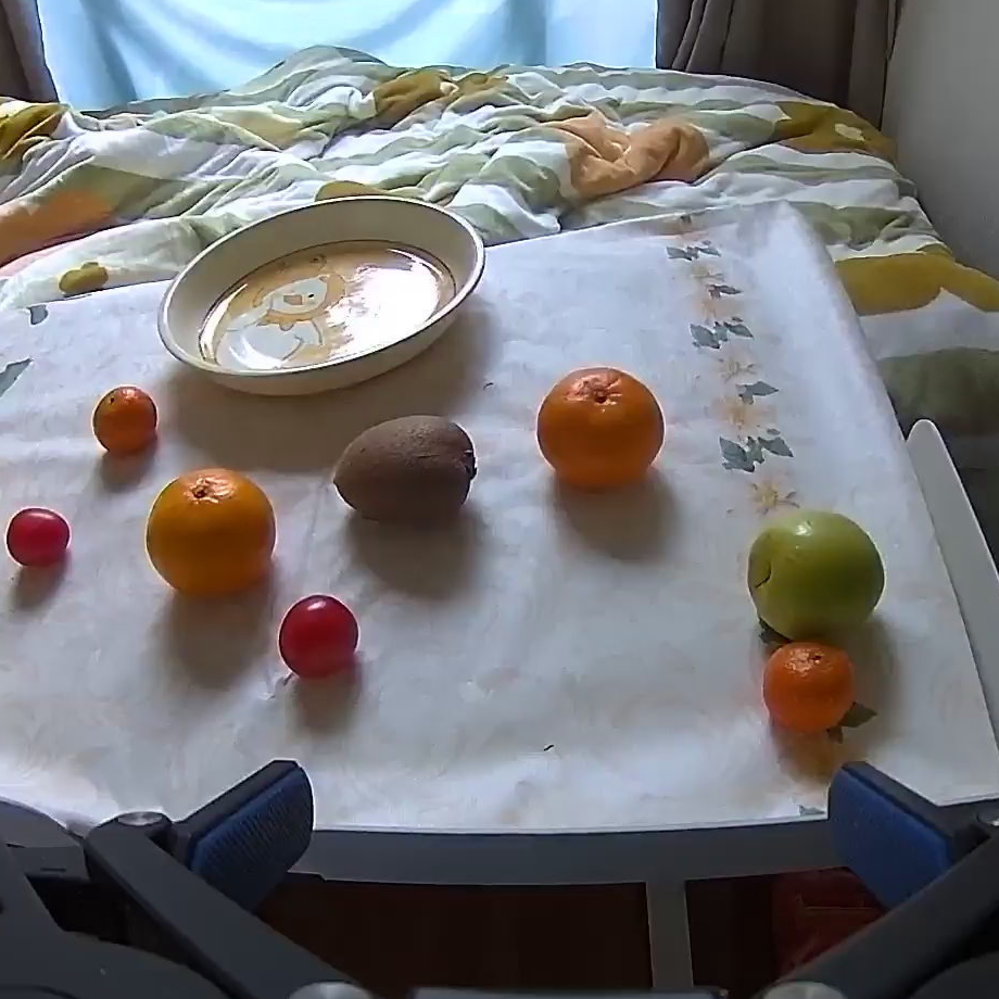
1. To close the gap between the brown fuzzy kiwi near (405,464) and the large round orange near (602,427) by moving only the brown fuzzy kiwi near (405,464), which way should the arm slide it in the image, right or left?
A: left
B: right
B: right
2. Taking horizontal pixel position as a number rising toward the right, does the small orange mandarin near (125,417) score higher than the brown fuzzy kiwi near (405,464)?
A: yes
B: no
B: no
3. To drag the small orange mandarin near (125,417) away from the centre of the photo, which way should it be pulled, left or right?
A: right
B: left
B: left
